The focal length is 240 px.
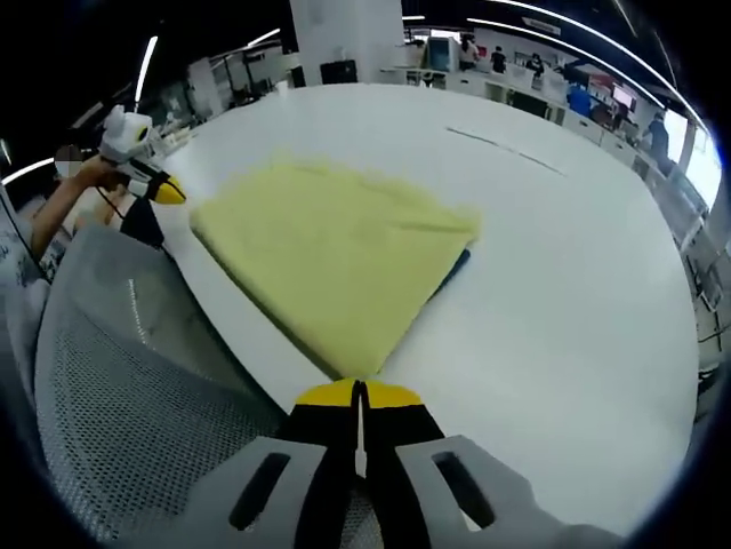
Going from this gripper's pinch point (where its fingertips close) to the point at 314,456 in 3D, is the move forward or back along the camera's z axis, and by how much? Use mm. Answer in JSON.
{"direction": "back", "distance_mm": 74}

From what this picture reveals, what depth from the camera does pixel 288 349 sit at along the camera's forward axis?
0.613ft

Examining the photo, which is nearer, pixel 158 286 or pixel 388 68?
pixel 158 286

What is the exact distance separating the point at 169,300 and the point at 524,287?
419 mm

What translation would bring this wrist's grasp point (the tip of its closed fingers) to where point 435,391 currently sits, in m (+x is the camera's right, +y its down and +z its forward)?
(0.043, 0.029, 0.027)

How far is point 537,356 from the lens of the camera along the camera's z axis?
0.155 metres

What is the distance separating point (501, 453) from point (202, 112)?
703.3cm

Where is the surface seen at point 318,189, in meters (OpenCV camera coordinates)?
(-0.061, -0.122, 0.326)

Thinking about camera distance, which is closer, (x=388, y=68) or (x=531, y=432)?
(x=531, y=432)

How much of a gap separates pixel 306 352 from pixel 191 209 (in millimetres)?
378

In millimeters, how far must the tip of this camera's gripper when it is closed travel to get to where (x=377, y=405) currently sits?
42

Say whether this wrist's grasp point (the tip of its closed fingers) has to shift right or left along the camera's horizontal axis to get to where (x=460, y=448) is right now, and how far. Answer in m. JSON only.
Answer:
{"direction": "right", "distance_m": 0.019}

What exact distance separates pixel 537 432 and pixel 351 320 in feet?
0.601

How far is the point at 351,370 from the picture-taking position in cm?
17.1

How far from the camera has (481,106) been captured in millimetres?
626

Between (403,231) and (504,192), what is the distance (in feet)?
0.594

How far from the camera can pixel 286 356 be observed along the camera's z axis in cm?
18.3

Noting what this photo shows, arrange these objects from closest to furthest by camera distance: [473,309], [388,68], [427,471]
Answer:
[427,471], [473,309], [388,68]

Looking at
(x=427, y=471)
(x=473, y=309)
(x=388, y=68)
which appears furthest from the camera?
(x=388, y=68)

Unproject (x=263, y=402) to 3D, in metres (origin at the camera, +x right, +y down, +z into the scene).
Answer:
(-0.081, 0.106, 0.170)

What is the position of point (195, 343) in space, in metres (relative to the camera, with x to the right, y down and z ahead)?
(-0.180, 0.075, 0.211)

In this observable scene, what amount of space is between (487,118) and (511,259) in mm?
589

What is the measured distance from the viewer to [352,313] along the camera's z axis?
0.659ft

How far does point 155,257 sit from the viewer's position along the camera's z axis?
0.984 feet

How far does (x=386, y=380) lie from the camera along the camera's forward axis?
16.4 centimetres

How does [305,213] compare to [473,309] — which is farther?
[305,213]

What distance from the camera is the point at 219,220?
0.314 metres
